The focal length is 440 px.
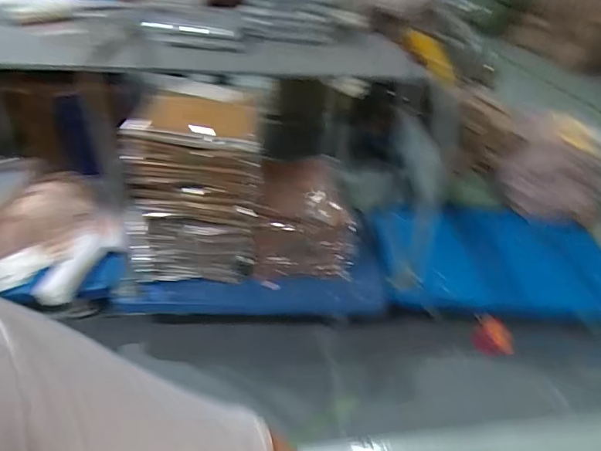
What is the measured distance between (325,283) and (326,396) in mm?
340

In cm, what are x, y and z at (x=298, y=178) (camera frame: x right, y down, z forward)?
(-0.7, -15.9, 149.8)

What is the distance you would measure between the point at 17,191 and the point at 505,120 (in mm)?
1753

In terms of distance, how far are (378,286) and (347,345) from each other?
214 millimetres

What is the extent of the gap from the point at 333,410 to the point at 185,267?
595 millimetres

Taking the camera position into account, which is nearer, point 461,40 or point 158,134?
point 158,134

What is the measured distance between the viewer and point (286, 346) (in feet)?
4.635

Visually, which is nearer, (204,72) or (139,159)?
(139,159)

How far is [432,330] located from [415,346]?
95mm

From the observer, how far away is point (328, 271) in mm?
1419

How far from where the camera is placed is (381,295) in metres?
1.415

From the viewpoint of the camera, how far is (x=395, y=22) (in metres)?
2.194

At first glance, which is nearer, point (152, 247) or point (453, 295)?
point (152, 247)

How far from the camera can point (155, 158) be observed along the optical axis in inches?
42.16

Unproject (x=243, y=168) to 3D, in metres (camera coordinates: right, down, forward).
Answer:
(-0.146, -0.146, 1.133)

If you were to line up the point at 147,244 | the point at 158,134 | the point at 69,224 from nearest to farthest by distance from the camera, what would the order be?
the point at 158,134, the point at 147,244, the point at 69,224

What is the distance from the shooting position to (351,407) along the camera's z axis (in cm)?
126.4

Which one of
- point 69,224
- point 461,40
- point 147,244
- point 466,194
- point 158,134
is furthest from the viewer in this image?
point 461,40

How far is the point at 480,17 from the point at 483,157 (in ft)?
2.674

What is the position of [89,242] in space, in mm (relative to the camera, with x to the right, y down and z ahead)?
(-674, 53, 1411)

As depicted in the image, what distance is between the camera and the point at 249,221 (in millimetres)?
1233

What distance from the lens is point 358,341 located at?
56.28 inches

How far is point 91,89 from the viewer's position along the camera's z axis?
4.665ft
